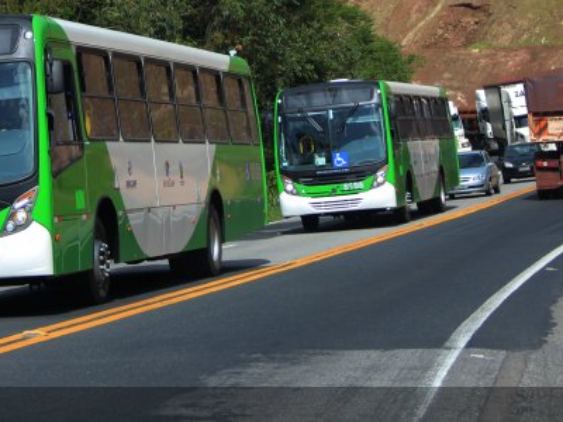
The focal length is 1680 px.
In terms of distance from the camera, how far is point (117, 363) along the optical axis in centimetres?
1133

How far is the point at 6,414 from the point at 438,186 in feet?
101

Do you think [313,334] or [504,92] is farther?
[504,92]

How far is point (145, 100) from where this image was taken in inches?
728

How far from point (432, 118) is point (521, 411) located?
101ft

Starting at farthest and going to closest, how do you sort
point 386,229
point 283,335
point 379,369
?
point 386,229, point 283,335, point 379,369

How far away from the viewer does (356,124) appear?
3328 cm

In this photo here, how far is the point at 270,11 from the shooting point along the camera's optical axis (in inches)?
1898

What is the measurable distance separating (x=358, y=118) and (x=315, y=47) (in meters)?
19.1

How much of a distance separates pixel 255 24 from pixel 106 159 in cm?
3196

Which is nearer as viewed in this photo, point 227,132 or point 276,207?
point 227,132

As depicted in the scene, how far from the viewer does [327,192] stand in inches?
1302

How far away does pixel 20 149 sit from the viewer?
49.6 feet

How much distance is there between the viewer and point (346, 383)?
404 inches

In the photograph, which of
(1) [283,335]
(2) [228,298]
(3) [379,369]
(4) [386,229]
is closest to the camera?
(3) [379,369]

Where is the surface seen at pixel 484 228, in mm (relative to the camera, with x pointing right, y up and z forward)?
(3648, -316, 30338)

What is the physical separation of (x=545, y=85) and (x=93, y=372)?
109 feet

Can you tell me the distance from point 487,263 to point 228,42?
28292 millimetres

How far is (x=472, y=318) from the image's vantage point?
1424cm

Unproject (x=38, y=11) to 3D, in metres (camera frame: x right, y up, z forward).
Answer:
(-6.11, 5.01, 42.21)

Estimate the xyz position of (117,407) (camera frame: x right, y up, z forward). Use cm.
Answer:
(-91, -109, 932)

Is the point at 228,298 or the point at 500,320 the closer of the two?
the point at 500,320

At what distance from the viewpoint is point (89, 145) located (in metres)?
16.4
